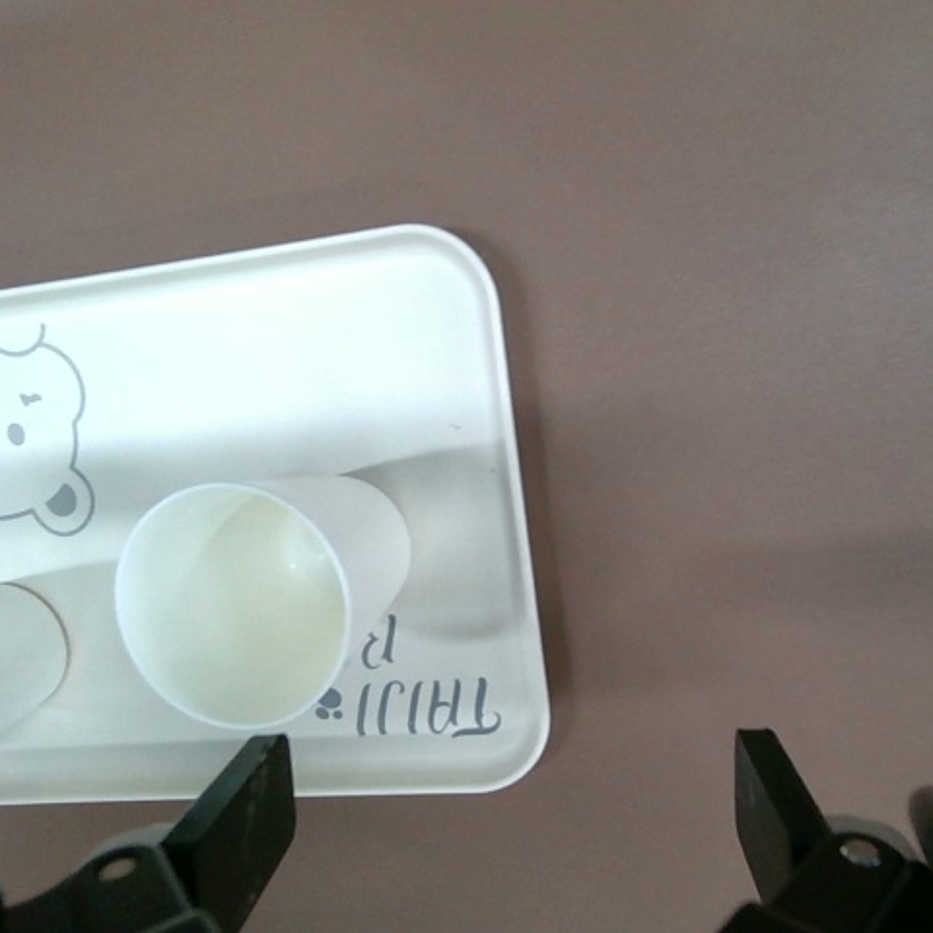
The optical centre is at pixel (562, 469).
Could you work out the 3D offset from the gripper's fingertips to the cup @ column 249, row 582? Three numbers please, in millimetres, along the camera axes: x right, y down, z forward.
(-106, -18, 117)
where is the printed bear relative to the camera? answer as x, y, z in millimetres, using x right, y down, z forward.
(-239, -28, 320)
